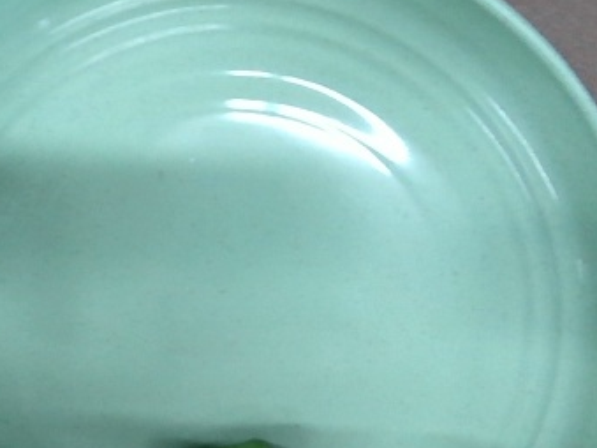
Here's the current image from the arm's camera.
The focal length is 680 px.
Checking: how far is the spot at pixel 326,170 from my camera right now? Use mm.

170 millimeters

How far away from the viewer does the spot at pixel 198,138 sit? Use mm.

167 millimeters

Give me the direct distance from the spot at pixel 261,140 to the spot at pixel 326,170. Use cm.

1.8 centimeters

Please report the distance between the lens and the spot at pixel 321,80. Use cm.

16.7 centimeters

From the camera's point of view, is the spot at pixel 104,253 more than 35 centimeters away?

no

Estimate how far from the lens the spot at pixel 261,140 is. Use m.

0.168 meters

